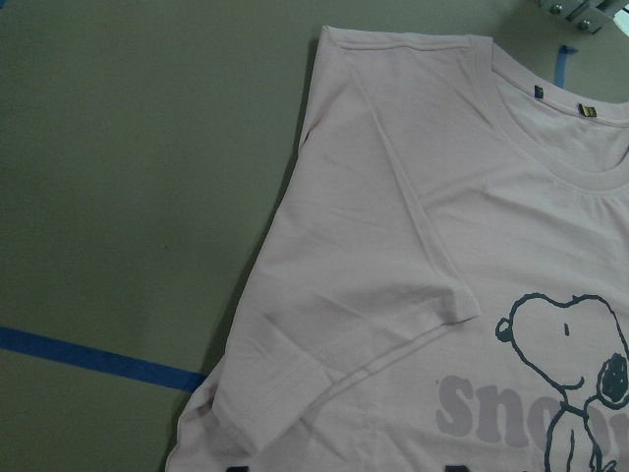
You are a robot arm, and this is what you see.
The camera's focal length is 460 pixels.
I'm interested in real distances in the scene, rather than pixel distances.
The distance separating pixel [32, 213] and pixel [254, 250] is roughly 4.6in.
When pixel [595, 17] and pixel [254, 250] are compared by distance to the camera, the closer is pixel [254, 250].
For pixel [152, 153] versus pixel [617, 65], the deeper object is pixel [617, 65].
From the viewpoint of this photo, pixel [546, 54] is 15.8in away.
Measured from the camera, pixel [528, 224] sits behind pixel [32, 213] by 4.1in.
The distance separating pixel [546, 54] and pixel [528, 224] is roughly 6.6in.
